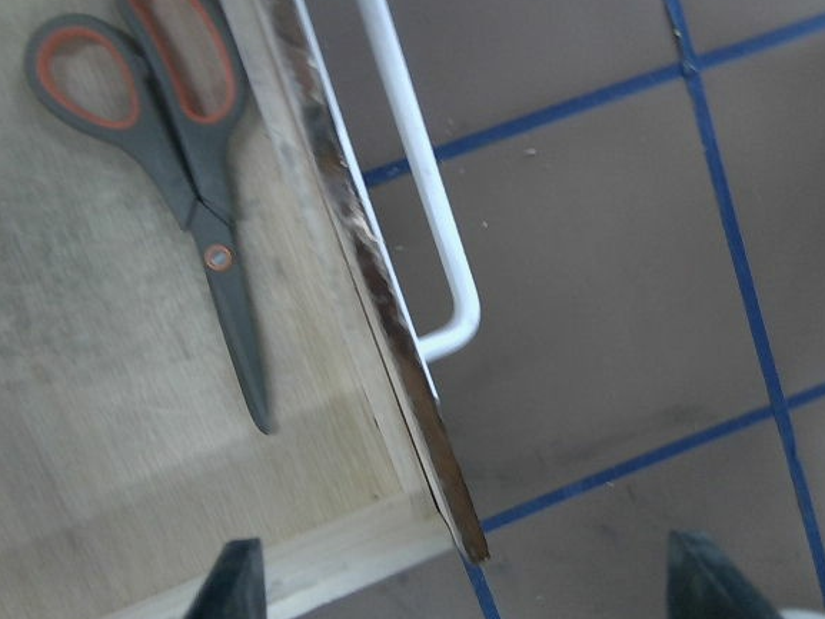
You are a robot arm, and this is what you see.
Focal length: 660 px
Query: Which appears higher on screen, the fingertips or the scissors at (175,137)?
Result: the scissors at (175,137)
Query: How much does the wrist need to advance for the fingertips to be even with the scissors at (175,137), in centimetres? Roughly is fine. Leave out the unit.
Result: 12
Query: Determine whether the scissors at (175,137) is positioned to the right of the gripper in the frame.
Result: no
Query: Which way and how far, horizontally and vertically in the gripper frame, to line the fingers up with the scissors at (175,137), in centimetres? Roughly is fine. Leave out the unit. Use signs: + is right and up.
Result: -11, 12
